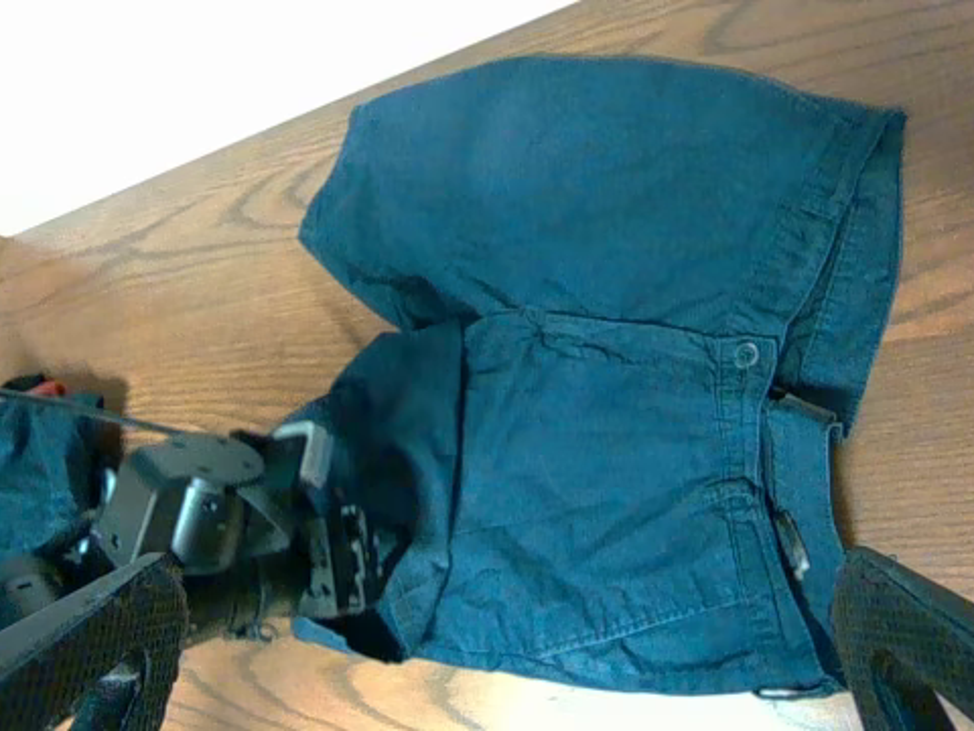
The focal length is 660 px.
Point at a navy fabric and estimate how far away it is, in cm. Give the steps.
Pixel: (611, 222)
Endpoints: (540, 677), (625, 59)
Span in the image = √((625 - 540)² + (677 - 59)²) = 624 px
Actual span ≈ 48.1 cm
Depth = focal length · actual span / span in the image = 660 · 48.1 / 624 = 50.9 cm
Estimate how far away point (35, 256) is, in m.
0.940
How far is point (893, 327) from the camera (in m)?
0.412
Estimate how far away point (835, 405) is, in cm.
41.3
